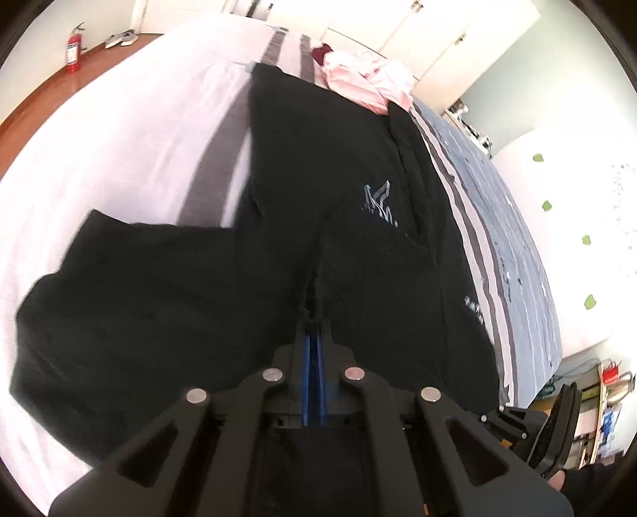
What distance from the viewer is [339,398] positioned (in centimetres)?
7.0

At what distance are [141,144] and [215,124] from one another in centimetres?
10.4

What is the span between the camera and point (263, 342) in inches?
6.67

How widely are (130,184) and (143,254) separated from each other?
8.8cm

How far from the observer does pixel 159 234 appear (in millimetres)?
167

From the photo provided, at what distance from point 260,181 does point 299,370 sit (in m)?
0.208

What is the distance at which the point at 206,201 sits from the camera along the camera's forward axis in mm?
214

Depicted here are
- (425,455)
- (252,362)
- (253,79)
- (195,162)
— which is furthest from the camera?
(253,79)

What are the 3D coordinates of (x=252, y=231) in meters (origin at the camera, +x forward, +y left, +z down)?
(0.212, 0.055, -0.025)

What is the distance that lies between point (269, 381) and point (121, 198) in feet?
0.710

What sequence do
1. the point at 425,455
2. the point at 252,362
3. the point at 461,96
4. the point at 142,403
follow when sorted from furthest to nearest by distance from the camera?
the point at 461,96
the point at 252,362
the point at 142,403
the point at 425,455

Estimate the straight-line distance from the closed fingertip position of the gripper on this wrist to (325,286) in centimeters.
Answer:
8.5

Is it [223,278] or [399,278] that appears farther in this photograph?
[399,278]

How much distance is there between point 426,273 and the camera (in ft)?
0.924

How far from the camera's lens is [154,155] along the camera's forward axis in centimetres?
20.5

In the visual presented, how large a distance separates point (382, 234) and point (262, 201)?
0.142 metres

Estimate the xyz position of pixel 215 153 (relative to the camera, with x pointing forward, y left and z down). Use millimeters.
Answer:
(244, 113, -122)

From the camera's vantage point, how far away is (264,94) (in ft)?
1.095

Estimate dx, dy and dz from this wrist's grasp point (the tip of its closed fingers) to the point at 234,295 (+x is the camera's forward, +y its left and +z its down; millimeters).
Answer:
(48, 61, -8)

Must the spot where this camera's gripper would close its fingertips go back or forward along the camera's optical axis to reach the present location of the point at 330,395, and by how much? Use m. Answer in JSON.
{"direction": "back", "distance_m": 0.060}

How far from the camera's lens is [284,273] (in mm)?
207

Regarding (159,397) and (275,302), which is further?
(275,302)

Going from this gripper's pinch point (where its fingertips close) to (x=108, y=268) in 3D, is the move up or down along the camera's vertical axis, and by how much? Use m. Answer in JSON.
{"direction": "up", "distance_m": 0.028}

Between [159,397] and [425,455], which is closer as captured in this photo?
[425,455]

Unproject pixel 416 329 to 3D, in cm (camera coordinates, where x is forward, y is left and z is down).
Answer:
(23.4, -10.8, 7.4)

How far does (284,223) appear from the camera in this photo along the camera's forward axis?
23.0 cm

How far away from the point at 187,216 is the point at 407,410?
21.8cm
